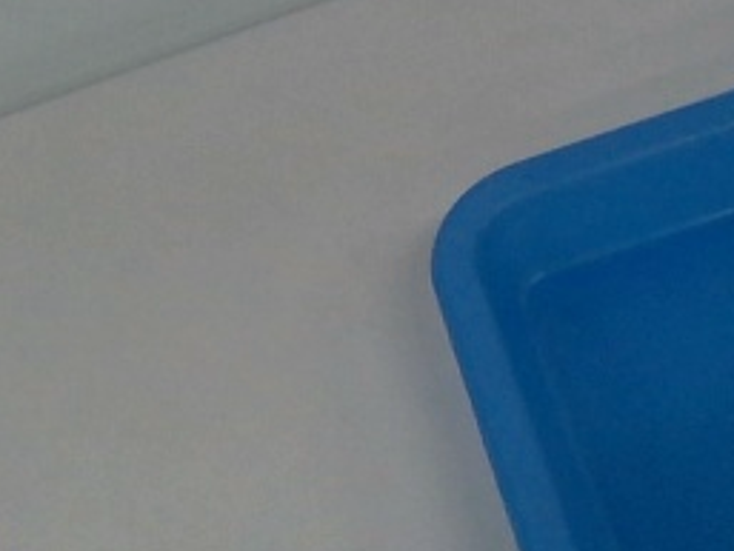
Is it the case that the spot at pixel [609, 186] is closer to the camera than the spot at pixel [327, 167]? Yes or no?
Yes.
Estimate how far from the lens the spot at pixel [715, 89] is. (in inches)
It's 15.7 in away.
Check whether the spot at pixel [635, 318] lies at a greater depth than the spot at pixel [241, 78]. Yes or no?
No.
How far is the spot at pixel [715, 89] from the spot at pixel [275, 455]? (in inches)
About 7.7 in, straight-line.
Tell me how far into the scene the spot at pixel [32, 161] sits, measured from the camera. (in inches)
Looks like 18.2 in.
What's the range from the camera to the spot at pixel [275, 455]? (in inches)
Maybe 13.9 in.
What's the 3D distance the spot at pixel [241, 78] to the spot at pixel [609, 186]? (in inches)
Around 6.9 in.
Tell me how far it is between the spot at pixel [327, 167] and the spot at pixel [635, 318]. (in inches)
It comes to 5.1 in.
